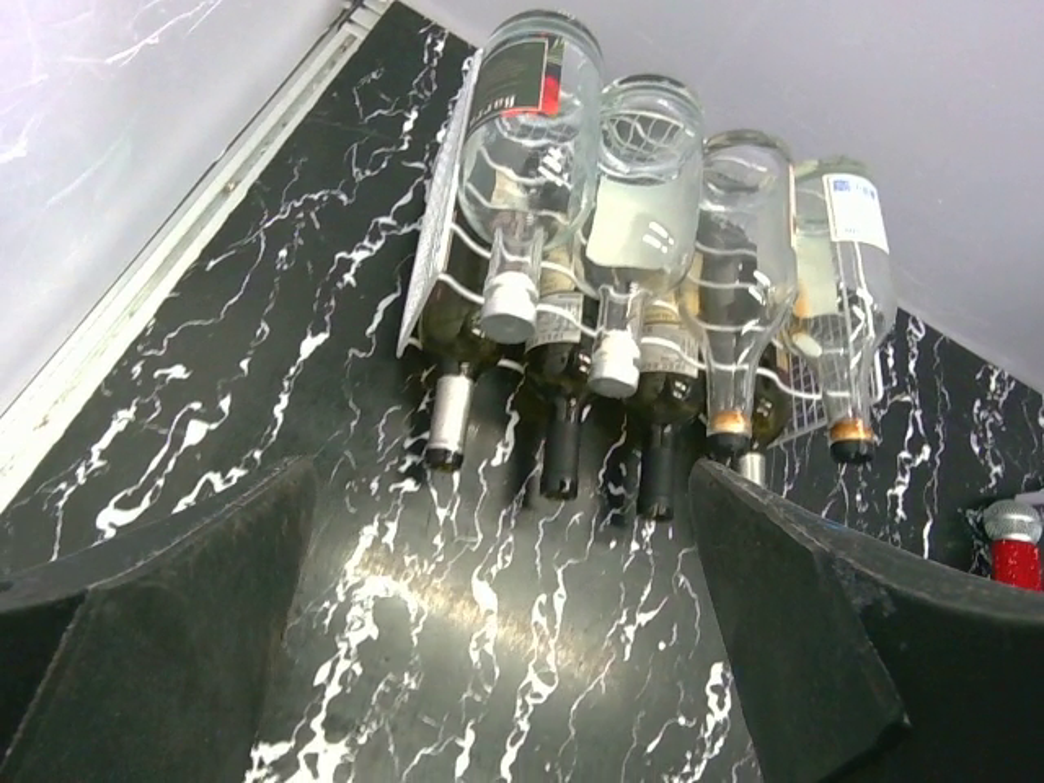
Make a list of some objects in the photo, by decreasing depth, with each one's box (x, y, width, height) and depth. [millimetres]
1. red bottle: [984, 501, 60, 91], 664 mm
2. dark wine bottle: [736, 344, 55, 142], 551 mm
3. dark wine bottle: [628, 297, 78, 225], 530 mm
4. clear glass bottle: [680, 130, 116, 328], 519 mm
5. clear glass bottle: [582, 75, 121, 323], 511 mm
6. dark wine bottle: [525, 248, 74, 253], 507 mm
7. clear glass bottle: [785, 157, 112, 306], 506 mm
8. dark wine bottle: [418, 237, 84, 234], 485 mm
9. white wire bottle rack: [400, 51, 484, 391], 440 mm
10. clear glass bottle: [458, 11, 146, 333], 392 mm

